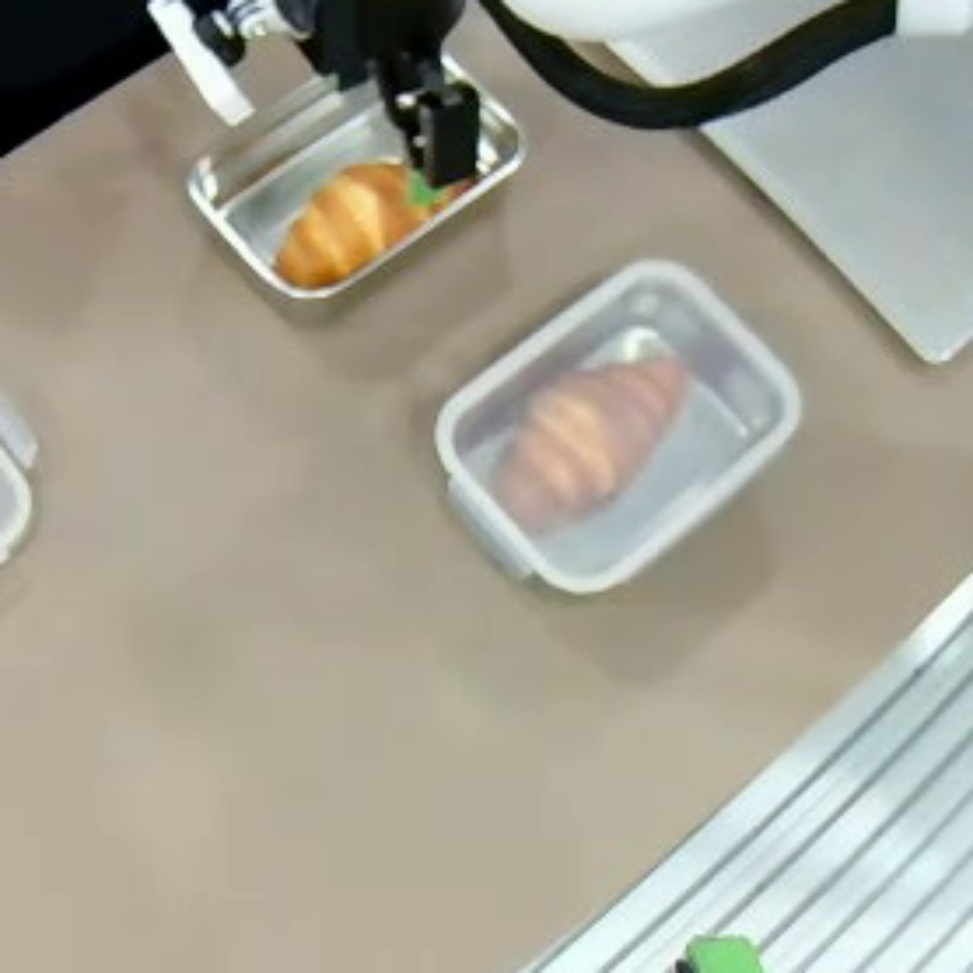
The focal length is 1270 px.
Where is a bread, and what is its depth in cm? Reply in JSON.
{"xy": [596, 421], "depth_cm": 69.2}
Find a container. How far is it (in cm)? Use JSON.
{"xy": [736, 418], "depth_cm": 71.9}
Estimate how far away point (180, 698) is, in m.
0.699
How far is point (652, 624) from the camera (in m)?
0.704
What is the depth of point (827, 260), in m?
0.757
